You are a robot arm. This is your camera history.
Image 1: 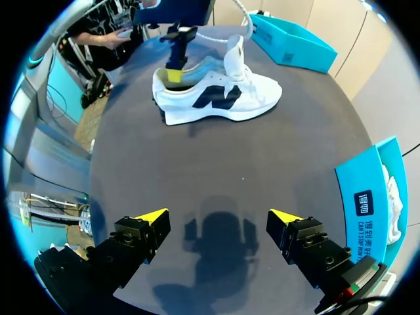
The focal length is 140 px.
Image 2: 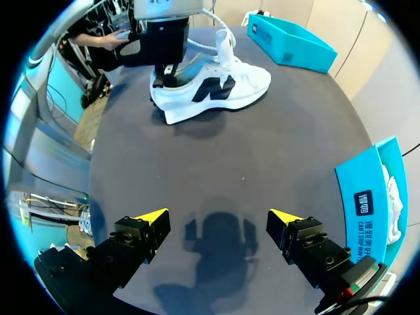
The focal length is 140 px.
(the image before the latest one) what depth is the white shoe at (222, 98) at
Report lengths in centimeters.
25.9cm
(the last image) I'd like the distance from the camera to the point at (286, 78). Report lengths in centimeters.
35.9cm
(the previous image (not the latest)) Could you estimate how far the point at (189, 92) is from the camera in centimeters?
24.2cm
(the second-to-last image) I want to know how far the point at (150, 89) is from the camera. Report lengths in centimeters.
34.3cm
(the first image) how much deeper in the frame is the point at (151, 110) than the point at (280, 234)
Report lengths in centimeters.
22.2cm
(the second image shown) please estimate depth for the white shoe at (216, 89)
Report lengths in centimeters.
25.1cm
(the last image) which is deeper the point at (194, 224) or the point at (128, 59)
the point at (194, 224)
